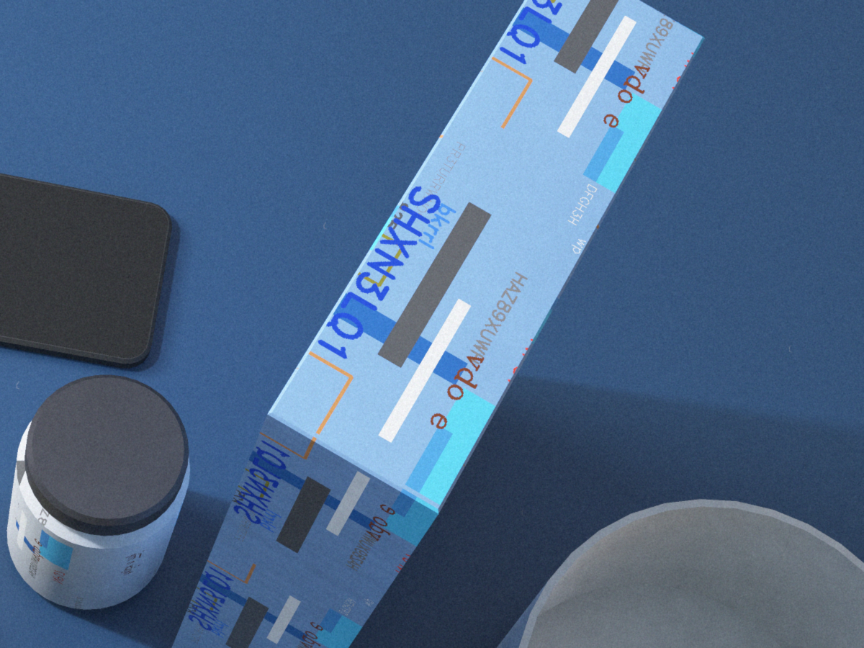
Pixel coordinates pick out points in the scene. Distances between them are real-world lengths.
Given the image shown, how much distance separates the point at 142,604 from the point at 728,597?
24.4cm

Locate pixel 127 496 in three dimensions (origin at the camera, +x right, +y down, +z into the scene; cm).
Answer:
(-10.9, 6.2, 77.9)

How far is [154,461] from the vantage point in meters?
0.787

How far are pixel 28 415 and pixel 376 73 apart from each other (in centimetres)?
23.2

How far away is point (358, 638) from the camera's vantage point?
2.900ft

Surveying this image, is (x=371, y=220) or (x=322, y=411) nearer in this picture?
(x=322, y=411)

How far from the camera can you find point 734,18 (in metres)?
1.053

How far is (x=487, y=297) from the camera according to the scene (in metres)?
0.609

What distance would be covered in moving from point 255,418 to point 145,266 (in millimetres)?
80

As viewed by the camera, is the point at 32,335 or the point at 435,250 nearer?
the point at 435,250

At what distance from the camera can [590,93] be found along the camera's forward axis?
64.5 cm

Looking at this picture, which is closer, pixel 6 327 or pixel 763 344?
pixel 6 327

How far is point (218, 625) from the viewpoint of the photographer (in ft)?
2.424

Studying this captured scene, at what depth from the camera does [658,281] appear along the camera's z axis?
3.226 feet

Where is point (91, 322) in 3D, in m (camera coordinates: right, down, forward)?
(-0.141, 0.000, 0.906)

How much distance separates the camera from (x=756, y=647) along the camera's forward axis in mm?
916

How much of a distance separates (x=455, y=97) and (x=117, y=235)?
0.577 ft
